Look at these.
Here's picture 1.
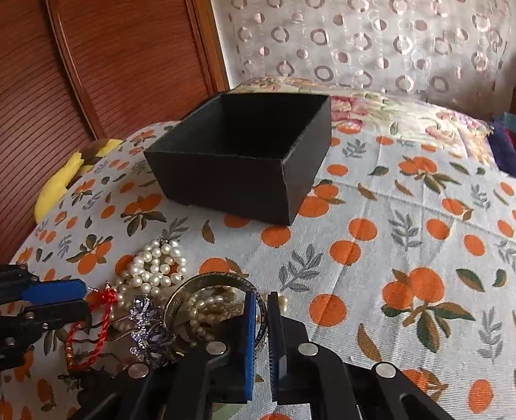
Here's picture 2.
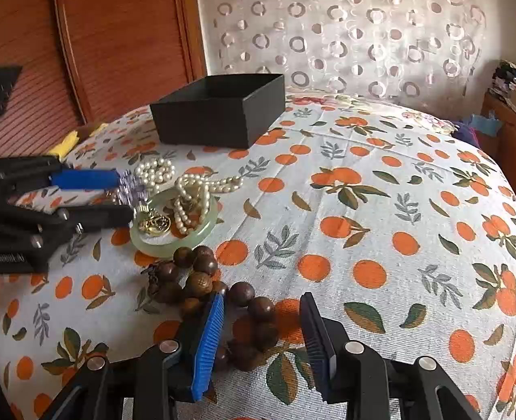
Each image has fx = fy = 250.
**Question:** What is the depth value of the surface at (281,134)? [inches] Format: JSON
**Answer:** {"answer_in": 11.0}

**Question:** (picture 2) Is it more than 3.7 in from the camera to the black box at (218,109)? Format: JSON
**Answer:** {"answer": true}

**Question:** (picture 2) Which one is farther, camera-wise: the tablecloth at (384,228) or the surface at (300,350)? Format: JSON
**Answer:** {"answer": "tablecloth at (384,228)"}

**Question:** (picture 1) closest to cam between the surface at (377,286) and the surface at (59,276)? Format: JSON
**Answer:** {"answer": "surface at (377,286)"}

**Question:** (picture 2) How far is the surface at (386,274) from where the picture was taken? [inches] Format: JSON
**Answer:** {"answer_in": 5.3}

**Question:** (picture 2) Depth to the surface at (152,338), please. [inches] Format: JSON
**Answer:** {"answer_in": 4.6}

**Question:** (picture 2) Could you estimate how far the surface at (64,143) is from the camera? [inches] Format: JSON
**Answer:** {"answer_in": 19.7}

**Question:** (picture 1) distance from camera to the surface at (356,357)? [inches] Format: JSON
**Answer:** {"answer_in": 4.2}

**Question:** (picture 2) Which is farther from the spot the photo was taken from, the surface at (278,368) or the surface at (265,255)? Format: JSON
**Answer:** {"answer": "surface at (265,255)"}

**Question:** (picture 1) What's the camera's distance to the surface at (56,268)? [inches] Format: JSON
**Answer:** {"answer_in": 7.7}

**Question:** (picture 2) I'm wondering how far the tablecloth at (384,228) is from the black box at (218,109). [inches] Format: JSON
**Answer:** {"answer_in": 7.3}

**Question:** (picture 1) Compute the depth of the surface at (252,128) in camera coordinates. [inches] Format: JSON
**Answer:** {"answer_in": 10.7}

